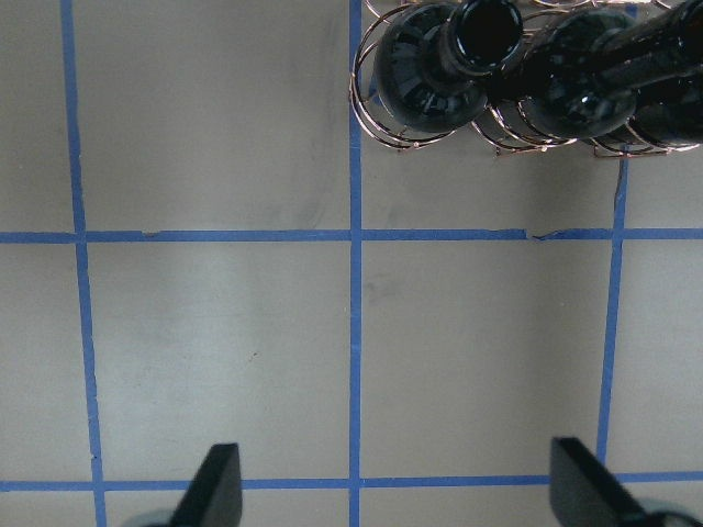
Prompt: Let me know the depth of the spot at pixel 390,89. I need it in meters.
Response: 0.286 m

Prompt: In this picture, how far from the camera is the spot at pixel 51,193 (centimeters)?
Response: 44.6 cm

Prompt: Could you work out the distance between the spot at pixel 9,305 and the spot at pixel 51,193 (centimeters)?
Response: 11.1 cm

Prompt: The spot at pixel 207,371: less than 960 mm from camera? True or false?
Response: true

